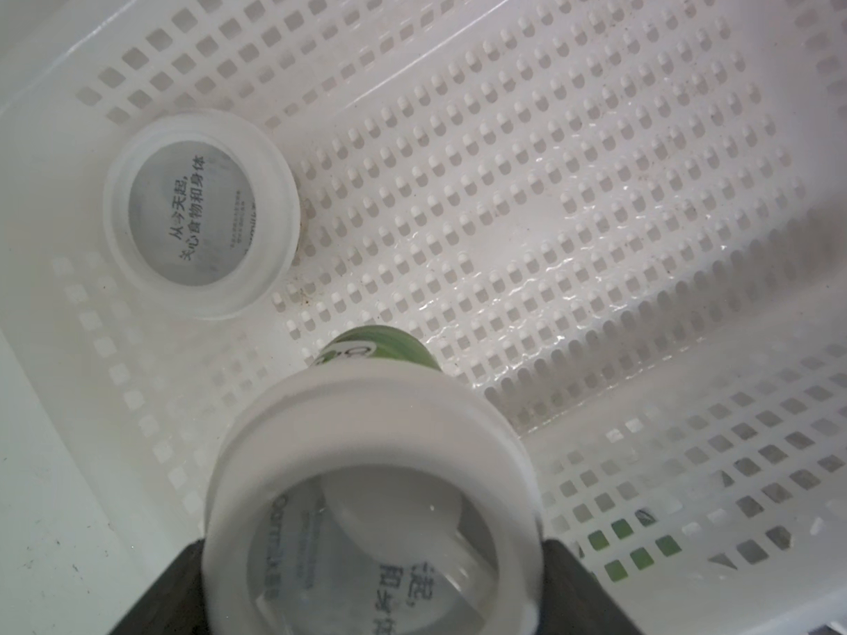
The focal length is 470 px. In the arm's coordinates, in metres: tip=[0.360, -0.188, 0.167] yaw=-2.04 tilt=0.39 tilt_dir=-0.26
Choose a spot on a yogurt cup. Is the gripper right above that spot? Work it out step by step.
Yogurt cup: pixel (435, 586)
Going straight down, the gripper lands at: (378, 562)
Error right in the image ~ 0.012 m
Error up in the image ~ -0.001 m
Image right, in the arm's axes = (cos(yaw), sin(yaw)) = (cos(-2.04), sin(-2.04)) = (-0.452, -0.892)
Image up, in the arm's axes = (-sin(yaw), cos(yaw)) = (0.892, -0.452)
Move = error right * image right + error up * image up = 0.012 * (-0.452, -0.892) + (-0.001) * (0.892, -0.452) = (-0.006, -0.010) m
Target = tip + move = (0.360, -0.188) + (-0.006, -0.010) = (0.354, -0.198) m
Length of the move = sqrt((-0.006)**2 + (-0.010)**2) = 0.012 m
Lined up (within 0.02 m)? 0.012 < 0.02, so yes
